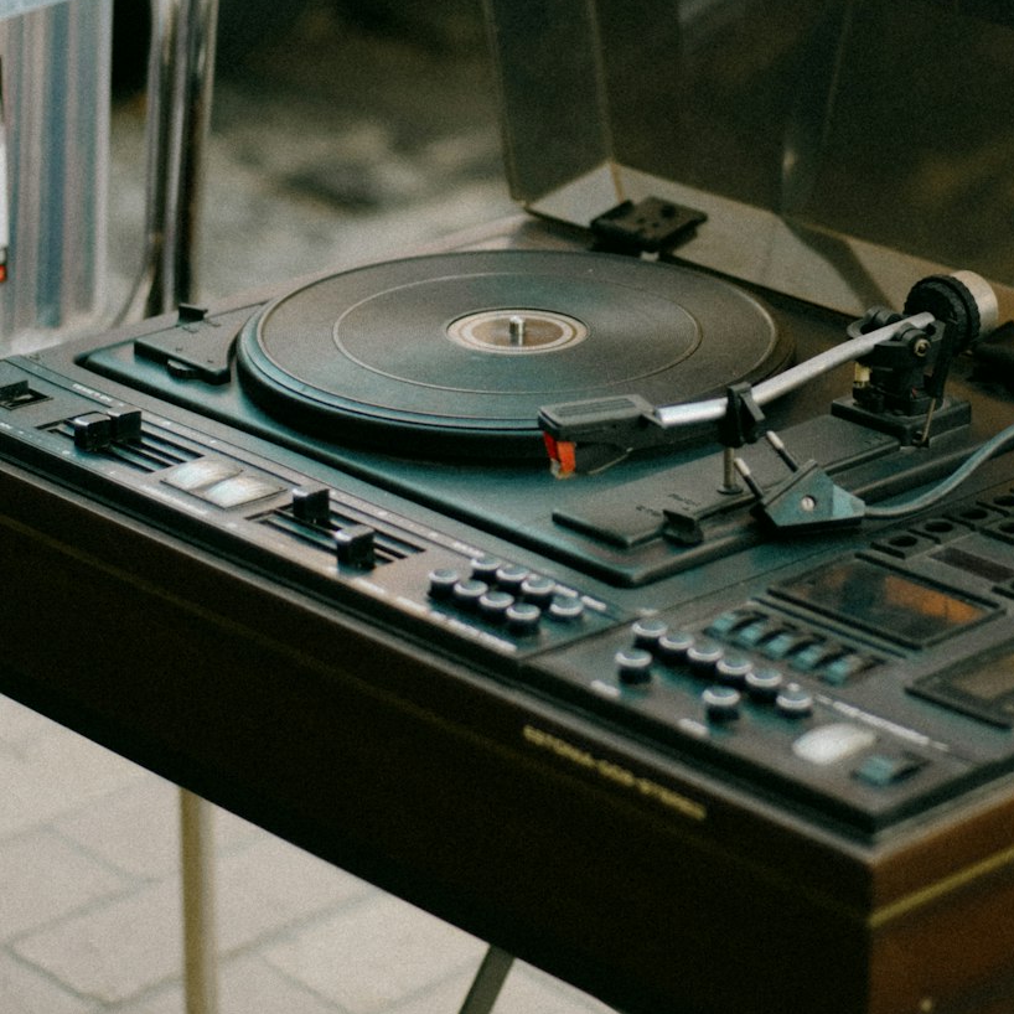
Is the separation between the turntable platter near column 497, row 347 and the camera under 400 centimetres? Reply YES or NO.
YES.
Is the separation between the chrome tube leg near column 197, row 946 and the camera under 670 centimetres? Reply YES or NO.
YES.
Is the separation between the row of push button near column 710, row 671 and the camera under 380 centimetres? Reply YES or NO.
YES.
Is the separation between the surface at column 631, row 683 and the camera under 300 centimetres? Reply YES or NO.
YES.
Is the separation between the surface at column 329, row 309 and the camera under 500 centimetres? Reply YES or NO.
YES.
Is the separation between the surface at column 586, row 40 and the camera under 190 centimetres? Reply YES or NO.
NO.
